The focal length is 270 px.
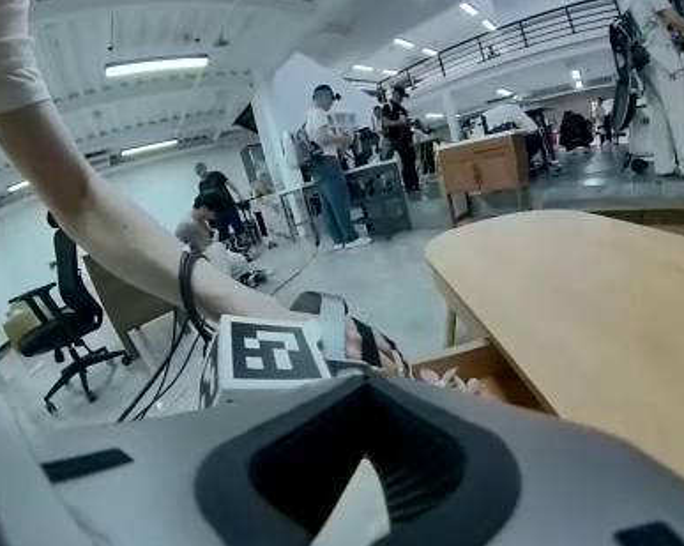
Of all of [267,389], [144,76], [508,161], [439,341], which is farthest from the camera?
[144,76]

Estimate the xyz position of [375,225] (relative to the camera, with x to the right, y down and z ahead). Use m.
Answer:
(0.385, -0.548, 3.027)

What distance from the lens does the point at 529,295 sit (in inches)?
14.59

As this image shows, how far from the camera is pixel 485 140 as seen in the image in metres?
1.497

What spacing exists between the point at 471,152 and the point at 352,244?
154.1 centimetres

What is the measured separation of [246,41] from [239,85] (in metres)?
0.964

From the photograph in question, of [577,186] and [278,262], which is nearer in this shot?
[577,186]

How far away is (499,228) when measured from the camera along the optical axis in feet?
2.276

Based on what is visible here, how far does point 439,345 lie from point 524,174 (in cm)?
137.3

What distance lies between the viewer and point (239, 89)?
3.748 meters

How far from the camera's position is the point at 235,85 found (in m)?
3.504

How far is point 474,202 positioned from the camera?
2.074 metres

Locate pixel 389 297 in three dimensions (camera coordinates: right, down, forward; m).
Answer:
(0.272, 0.145, 1.523)

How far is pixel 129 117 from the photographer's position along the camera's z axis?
3485 millimetres

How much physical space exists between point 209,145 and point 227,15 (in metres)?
3.400

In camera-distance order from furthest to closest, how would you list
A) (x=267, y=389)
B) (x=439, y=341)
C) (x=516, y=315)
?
(x=439, y=341)
(x=516, y=315)
(x=267, y=389)

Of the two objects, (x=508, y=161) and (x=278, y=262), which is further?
(x=278, y=262)

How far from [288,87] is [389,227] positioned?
3.020 m

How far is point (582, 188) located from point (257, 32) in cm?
387.2

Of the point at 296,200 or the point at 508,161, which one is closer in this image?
the point at 508,161

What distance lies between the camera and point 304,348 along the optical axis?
18.4 centimetres

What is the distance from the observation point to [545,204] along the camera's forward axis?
165.6 cm

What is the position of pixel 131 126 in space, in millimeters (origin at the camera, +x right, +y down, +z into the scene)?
(-3925, -2536, 3814)
